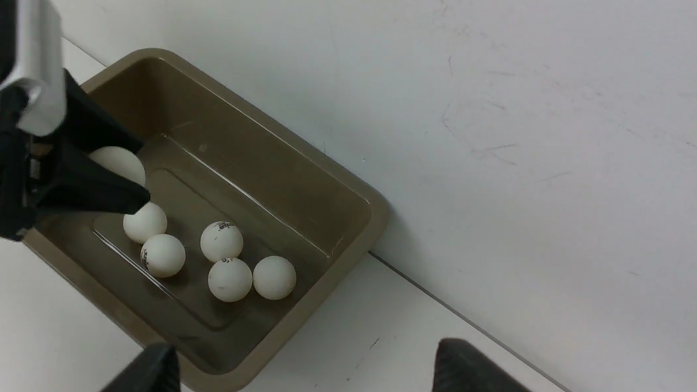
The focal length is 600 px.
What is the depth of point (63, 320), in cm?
53.6
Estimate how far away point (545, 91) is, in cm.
36.7
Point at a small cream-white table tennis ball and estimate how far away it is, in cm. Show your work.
Pixel: (230, 274)
Opposite edges: (208, 280), (252, 280)
Size in pixels = 252 - 208 = 44 px
Physical size: about 3.9 cm
Distance from the camera = focal length * physical size / size in pixels = 600 * 3.9 / 44 = 53.2 cm
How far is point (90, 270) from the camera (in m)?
0.56
